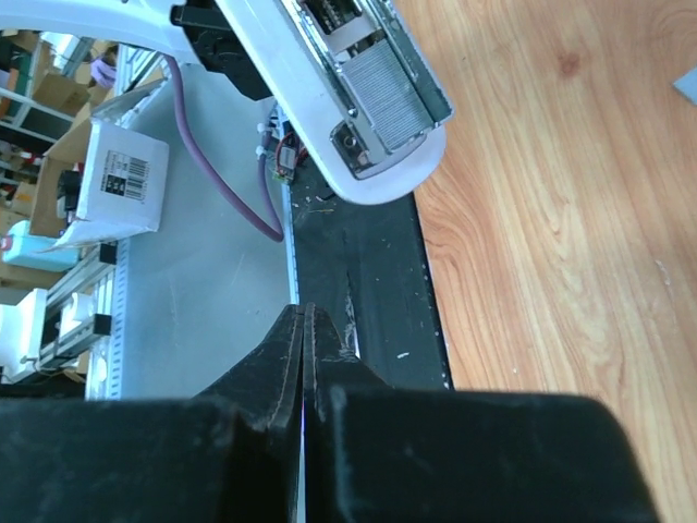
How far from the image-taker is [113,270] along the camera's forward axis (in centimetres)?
67.7

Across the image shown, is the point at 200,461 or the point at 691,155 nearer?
the point at 200,461

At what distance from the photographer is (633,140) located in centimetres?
25.1

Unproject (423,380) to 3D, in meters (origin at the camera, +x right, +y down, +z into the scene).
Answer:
(0.046, 0.075, 0.298)

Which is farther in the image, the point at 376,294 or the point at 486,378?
the point at 376,294

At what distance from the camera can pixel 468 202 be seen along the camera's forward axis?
12.08 inches

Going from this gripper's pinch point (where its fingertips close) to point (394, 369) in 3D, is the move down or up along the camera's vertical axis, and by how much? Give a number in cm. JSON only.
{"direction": "down", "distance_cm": 5.4}

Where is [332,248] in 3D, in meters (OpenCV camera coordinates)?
(-0.013, -0.010, 0.372)

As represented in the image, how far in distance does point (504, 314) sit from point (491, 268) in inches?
1.12

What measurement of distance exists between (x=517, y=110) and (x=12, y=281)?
3.874m

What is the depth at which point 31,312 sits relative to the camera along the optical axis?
79.6cm

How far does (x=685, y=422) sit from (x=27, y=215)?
13.524 ft

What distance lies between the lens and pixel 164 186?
607 mm

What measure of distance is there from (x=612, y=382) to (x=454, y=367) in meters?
0.083

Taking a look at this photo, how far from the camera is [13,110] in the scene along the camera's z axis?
11.741 ft

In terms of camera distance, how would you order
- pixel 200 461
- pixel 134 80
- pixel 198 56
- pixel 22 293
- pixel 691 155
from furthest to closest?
1. pixel 22 293
2. pixel 134 80
3. pixel 198 56
4. pixel 691 155
5. pixel 200 461

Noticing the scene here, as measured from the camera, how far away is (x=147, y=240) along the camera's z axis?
0.623 metres

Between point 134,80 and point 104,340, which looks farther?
point 134,80

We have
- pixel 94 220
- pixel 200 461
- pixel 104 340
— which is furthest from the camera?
pixel 104 340

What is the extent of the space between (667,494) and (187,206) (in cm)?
51.1

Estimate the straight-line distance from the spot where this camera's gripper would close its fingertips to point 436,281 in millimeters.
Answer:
180

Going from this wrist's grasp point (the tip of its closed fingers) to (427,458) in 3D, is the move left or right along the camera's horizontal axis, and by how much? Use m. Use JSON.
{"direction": "right", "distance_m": 0.026}

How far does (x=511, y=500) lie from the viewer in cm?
3.1

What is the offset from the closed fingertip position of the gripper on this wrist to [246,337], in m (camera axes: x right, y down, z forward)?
(-0.075, 0.053, 0.279)

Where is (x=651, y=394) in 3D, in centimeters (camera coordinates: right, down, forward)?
(13.6, 6.0, 22.4)

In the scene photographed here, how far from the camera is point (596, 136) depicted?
264mm

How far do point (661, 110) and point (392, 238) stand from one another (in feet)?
0.544
